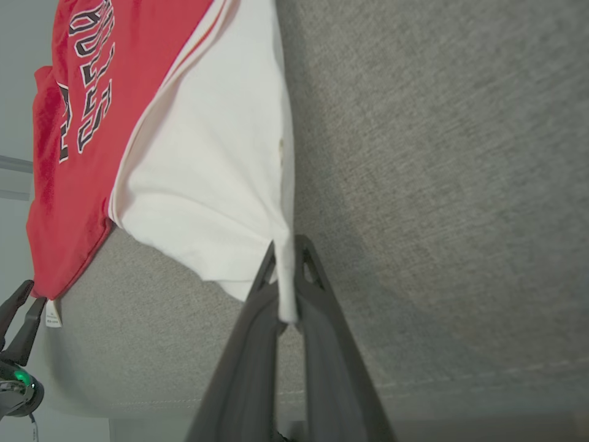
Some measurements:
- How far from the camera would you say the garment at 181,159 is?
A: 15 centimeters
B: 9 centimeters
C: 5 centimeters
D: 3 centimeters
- A
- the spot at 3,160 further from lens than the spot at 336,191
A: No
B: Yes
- B
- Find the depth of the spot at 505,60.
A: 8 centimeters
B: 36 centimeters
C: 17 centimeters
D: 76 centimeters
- A
